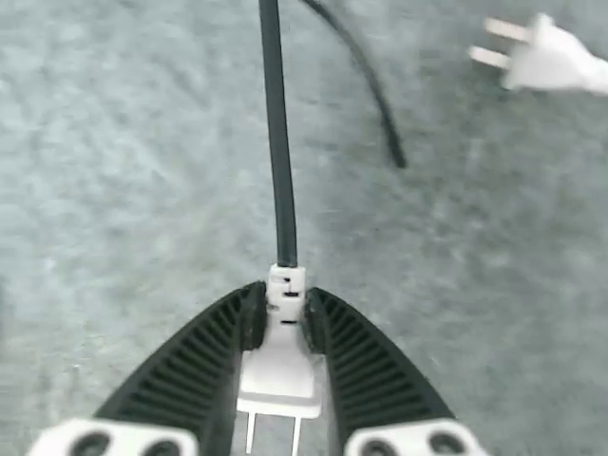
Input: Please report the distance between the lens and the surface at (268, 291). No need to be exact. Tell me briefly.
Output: Approximately 12 cm.
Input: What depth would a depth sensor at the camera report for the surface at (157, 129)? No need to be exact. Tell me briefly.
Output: That's 18 cm.
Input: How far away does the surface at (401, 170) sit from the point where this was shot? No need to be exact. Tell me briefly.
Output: Roughly 17 cm.
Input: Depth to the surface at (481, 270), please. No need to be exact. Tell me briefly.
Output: Estimated at 17 cm.
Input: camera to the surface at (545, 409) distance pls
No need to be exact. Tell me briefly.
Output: Approximately 17 cm.
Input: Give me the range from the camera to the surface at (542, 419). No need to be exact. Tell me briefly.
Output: 17 cm.
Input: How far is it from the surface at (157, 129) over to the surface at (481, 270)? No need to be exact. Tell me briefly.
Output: ~14 cm
